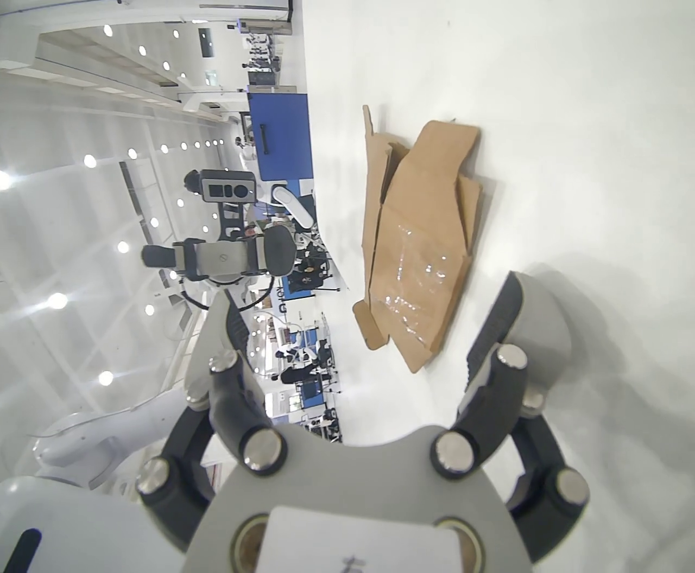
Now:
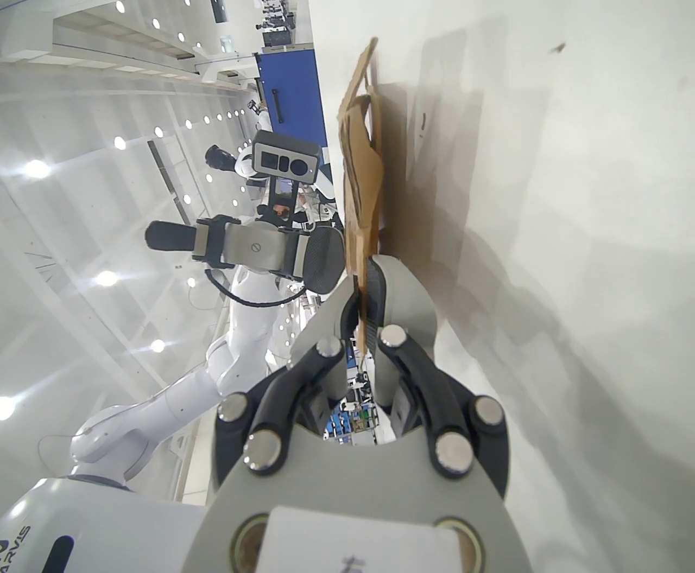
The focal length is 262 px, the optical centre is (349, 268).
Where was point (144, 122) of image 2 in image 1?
[118, 143]
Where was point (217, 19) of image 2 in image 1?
[204, 54]
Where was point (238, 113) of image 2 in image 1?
[216, 142]
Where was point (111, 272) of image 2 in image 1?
[63, 293]
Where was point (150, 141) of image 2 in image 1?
[122, 162]
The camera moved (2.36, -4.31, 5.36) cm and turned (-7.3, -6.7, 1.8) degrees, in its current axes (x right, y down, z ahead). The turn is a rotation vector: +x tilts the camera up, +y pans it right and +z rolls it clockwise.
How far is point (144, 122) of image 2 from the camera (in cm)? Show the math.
In image 1: (118, 143)
Lens distortion: too large to triangulate
Depth by eye: about 462.3 cm
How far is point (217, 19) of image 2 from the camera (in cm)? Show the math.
In image 1: (204, 54)
Lens distortion: too large to triangulate
Depth by eye: about 481.2 cm
